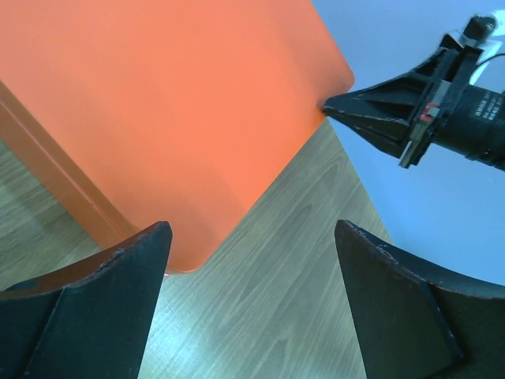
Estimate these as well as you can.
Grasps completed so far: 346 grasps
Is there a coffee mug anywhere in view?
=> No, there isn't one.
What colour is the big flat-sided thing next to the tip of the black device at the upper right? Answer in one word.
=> Orange
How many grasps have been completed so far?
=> 346 grasps
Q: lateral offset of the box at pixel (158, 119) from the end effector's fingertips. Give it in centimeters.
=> Just about 5.5 cm to the left.
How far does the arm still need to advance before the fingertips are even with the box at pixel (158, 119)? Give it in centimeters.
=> The box at pixel (158, 119): 6.6 cm.
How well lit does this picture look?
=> The scene is brightly lit, and the main surfaces are easy to see.
